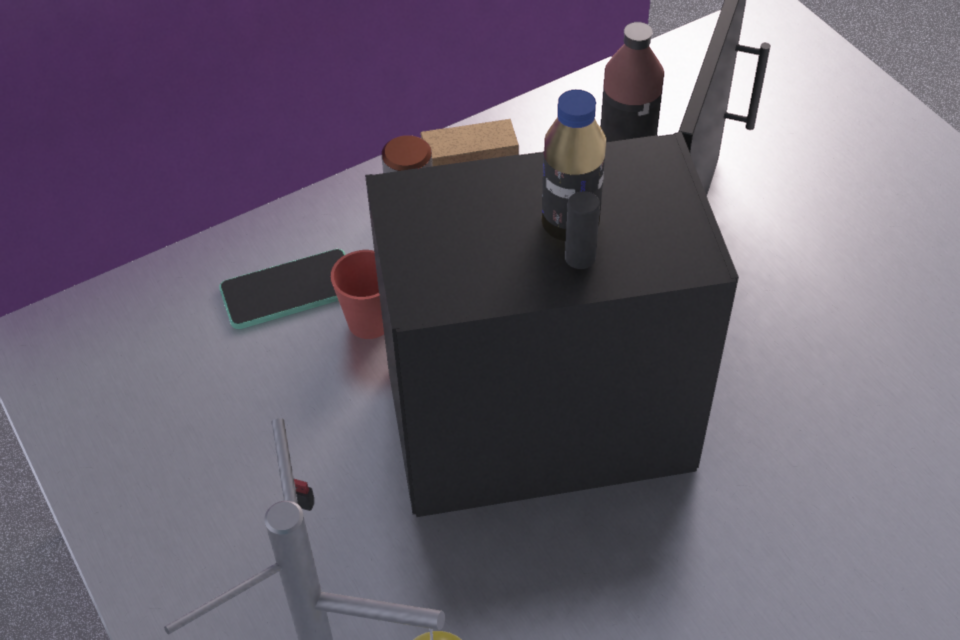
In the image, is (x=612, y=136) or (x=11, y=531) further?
(x=11, y=531)

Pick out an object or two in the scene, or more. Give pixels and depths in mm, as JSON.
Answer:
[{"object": "plug", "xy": [304, 495], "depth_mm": 1058}, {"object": "bottle", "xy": [571, 158], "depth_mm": 1014}]

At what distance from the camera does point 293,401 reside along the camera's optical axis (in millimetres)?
1341

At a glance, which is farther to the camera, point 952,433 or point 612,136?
point 612,136

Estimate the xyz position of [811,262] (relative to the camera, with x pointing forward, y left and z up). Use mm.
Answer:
(1446, -364, 63)

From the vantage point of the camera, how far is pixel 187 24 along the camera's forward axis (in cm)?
163.1

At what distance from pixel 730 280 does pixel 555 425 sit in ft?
0.713

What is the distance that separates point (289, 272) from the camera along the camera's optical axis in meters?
1.439

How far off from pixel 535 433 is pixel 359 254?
0.306 metres

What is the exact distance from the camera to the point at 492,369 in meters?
1.091

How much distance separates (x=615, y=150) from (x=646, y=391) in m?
0.213

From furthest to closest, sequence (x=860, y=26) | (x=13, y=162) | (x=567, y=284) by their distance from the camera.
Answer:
1. (x=860, y=26)
2. (x=13, y=162)
3. (x=567, y=284)

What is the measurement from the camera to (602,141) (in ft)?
3.353

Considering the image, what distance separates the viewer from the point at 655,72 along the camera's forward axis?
1.433m

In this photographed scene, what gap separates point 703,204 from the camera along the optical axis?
43.71 inches

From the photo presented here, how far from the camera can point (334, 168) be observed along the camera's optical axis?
1947mm

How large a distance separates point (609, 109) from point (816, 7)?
1.785 m

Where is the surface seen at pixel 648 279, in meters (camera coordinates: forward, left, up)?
(1.060, -0.136, 0.033)
